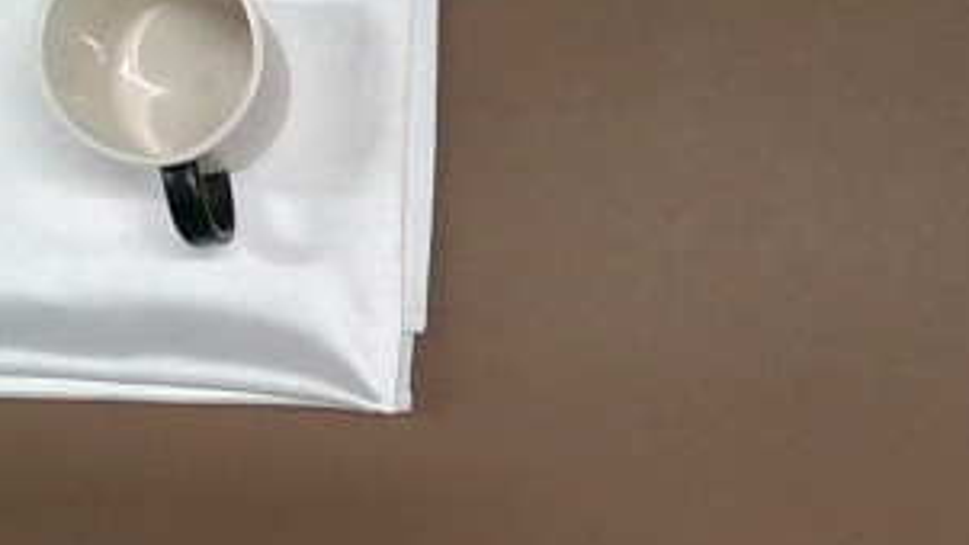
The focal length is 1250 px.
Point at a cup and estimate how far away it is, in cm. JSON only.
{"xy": [152, 27], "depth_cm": 58.5}
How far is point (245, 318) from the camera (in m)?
0.587
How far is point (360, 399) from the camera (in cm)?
58.9
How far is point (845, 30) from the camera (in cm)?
59.5
